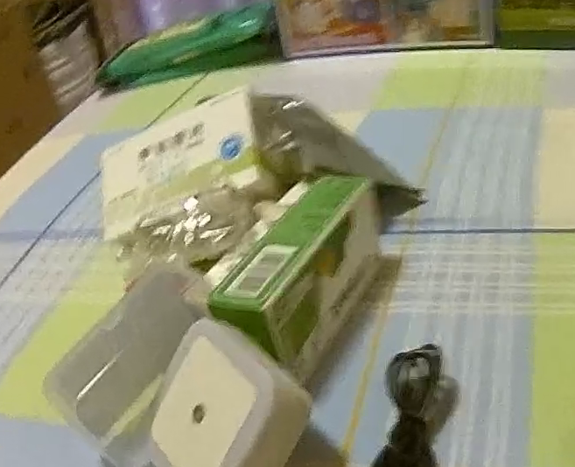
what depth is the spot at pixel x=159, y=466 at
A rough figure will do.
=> 250 mm
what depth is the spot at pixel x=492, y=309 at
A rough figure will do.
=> 314 mm
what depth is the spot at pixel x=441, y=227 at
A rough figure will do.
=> 382 mm
